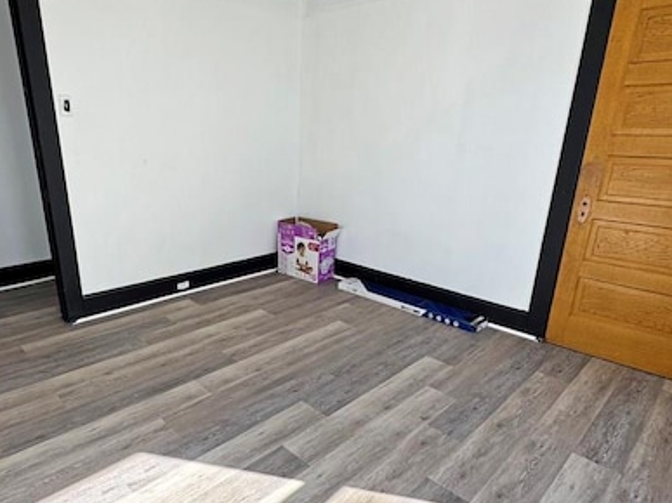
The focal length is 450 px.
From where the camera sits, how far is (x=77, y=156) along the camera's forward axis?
2780 millimetres

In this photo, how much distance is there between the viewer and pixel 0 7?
3215mm

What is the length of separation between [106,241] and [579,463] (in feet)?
9.87

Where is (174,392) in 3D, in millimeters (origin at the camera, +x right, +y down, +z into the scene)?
(-858, 749, 2222)

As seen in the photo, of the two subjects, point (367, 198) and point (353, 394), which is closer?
point (353, 394)

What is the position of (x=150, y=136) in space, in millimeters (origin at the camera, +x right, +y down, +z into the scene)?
(-1351, -817, 3139)

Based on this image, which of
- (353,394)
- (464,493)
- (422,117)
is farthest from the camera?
(422,117)

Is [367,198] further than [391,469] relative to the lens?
Yes

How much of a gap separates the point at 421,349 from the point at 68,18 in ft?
9.72

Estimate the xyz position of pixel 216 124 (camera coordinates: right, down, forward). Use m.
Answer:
(-0.98, -1.00, 3.56)

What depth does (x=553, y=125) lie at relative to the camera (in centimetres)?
289

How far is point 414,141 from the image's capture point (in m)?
3.52

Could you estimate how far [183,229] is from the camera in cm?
348

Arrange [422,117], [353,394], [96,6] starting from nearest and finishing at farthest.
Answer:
[353,394] → [96,6] → [422,117]

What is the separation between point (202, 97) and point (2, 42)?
1594mm

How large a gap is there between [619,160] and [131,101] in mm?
3015

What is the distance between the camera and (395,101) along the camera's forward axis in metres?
3.57

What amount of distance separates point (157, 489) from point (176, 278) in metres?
2.09

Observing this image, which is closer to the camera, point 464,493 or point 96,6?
point 464,493

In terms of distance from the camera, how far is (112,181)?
2978mm

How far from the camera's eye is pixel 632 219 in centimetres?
270

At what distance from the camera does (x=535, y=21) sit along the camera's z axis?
9.45 ft

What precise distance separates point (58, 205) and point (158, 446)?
177 cm
